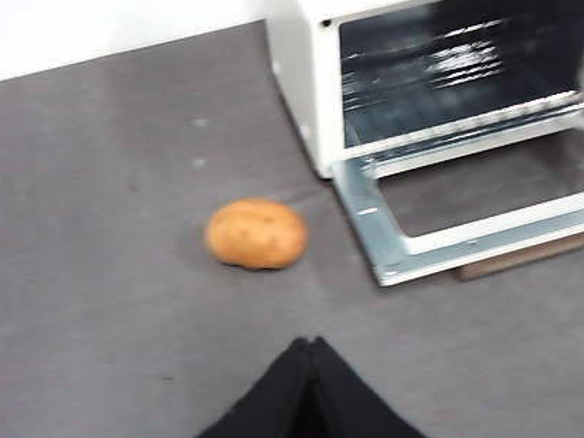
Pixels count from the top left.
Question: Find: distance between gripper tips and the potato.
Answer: 0.448 meters

